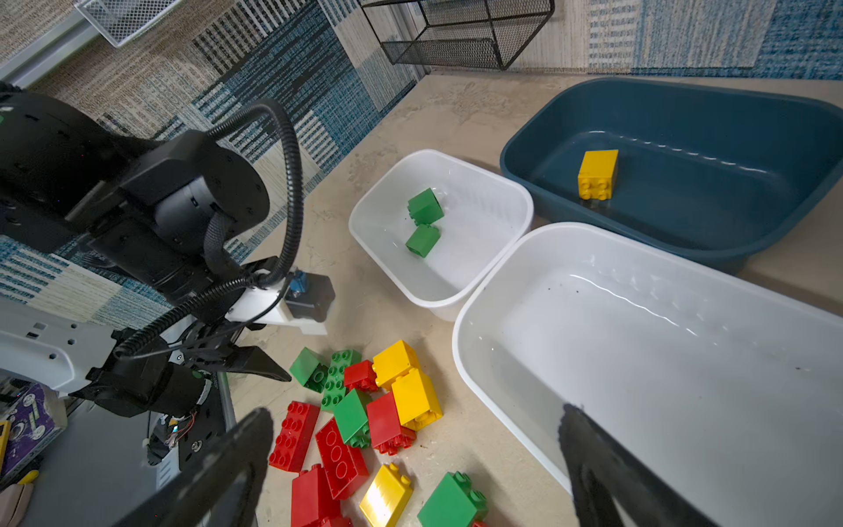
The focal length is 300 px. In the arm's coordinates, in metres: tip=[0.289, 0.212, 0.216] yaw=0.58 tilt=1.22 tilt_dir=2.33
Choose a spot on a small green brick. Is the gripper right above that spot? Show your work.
Small green brick: at (423, 240)
Where the gripper would land: (525, 488)
Gap right in the picture ≈ -0.071 m
Gap up in the picture ≈ 0.263 m
Picture right, in the arm's axes = (cos(yaw), sin(yaw)) = (cos(0.58), sin(0.58)) = (0.836, 0.548)
Picture up, in the arm's axes = (-sin(yaw), cos(yaw)) = (-0.548, 0.836)
Move = gap right × picture right + gap up × picture up = -0.071 × (0.836, 0.548) + 0.263 × (-0.548, 0.836) = (-0.203, 0.181) m
Goal = tip + move = (0.289, 0.212) + (-0.203, 0.181) = (0.086, 0.393) m
Distance to move = √((-0.203)² + 0.181²) = 0.272 m
Lined up (within 0.02 m)? 0.272 ≥ 0.02, so no
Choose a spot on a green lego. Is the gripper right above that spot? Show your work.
Green lego: at (455, 507)
Where the gripper would land: (525, 488)
Gap right in the picture ≈ -0.050 m
Gap up in the picture ≈ -0.011 m
Picture right, in the arm's axes = (cos(yaw), sin(yaw)) = (cos(0.58), sin(0.58)) = (0.836, 0.548)
Picture up, in the arm's axes = (-sin(yaw), cos(yaw)) = (-0.548, 0.836)
Move = gap right × picture right + gap up × picture up = -0.050 × (0.836, 0.548) + (-0.011) × (-0.548, 0.836) = (-0.036, -0.037) m
Goal = tip + move = (0.289, 0.212) + (-0.036, -0.037) = (0.253, 0.175) m
Distance to move = √((-0.036)² + (-0.037)²) = 0.052 m
Lined up (within 0.02 m)? 0.052 ≥ 0.02, so no
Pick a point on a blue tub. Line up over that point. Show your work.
Blue tub: at (730, 160)
Where the gripper would land: (525, 488)
Gap right in the picture ≈ 0.254 m
Gap up in the picture ≈ 0.227 m
Picture right, in the arm's axes = (cos(yaw), sin(yaw)) = (cos(0.58), sin(0.58)) = (0.836, 0.548)
Picture up, in the arm's axes = (-sin(yaw), cos(yaw)) = (-0.548, 0.836)
Move = gap right × picture right + gap up × picture up = 0.254 × (0.836, 0.548) + 0.227 × (-0.548, 0.836) = (0.088, 0.329) m
Goal = tip + move = (0.289, 0.212) + (0.088, 0.329) = (0.377, 0.541) m
Distance to move = √(0.088² + 0.329²) = 0.341 m
Lined up to begin with (within 0.02 m)? 0.341 ≥ 0.02, so no
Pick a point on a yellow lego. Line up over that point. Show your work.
Yellow lego: at (598, 169)
Where the gripper would land: (525, 488)
Gap right in the picture ≈ 0.147 m
Gap up in the picture ≈ 0.252 m
Picture right, in the arm's axes = (cos(yaw), sin(yaw)) = (cos(0.58), sin(0.58)) = (0.836, 0.548)
Picture up, in the arm's axes = (-sin(yaw), cos(yaw)) = (-0.548, 0.836)
Move = gap right × picture right + gap up × picture up = 0.147 × (0.836, 0.548) + 0.252 × (-0.548, 0.836) = (-0.015, 0.291) m
Goal = tip + move = (0.289, 0.212) + (-0.015, 0.291) = (0.274, 0.503) m
Distance to move = √((-0.015)² + 0.291²) = 0.291 m
Lined up to begin with (within 0.02 m)? 0.291 ≥ 0.02, so no
